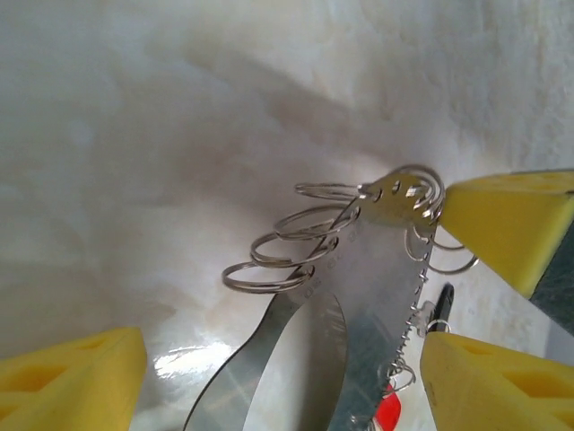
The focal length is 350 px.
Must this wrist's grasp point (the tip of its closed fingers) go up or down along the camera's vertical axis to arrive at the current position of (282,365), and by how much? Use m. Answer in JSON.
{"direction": "down", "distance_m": 0.029}

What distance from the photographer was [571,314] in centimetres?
10.9

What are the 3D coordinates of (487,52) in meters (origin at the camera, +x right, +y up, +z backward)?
(0.160, 0.128, -0.270)

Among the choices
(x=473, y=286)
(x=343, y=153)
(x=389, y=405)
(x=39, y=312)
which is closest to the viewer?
(x=39, y=312)

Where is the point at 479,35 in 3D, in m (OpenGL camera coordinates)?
(0.145, 0.134, -0.255)

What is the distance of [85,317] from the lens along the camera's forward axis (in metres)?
0.10

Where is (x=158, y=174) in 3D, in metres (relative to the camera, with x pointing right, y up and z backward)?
(-0.037, 0.013, -0.105)

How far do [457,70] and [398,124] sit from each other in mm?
85

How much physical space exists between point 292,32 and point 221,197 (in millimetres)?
69

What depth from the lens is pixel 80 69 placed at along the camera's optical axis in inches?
3.46

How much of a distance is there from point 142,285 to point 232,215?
0.04 meters

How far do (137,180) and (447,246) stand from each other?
0.23 metres

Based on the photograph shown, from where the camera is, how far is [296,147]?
14.3 centimetres

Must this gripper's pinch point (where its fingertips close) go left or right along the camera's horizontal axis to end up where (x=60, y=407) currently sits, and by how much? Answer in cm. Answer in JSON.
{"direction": "left", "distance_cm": 3.9}

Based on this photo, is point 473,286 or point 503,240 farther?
point 473,286

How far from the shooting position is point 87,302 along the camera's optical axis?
3.77 inches

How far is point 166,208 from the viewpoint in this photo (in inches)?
4.26

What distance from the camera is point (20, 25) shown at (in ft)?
0.26

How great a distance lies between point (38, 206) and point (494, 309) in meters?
0.41

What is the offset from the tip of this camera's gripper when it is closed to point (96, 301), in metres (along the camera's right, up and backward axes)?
(-0.052, 0.011, -0.004)

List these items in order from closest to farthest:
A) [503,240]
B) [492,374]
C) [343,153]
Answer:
1. [492,374]
2. [503,240]
3. [343,153]

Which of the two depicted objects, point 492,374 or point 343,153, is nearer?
point 492,374

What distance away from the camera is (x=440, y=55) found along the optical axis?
0.22m

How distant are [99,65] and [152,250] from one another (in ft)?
0.17

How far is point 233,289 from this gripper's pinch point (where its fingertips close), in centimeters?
4.1

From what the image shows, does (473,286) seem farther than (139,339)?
Yes

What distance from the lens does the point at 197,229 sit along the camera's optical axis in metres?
0.12
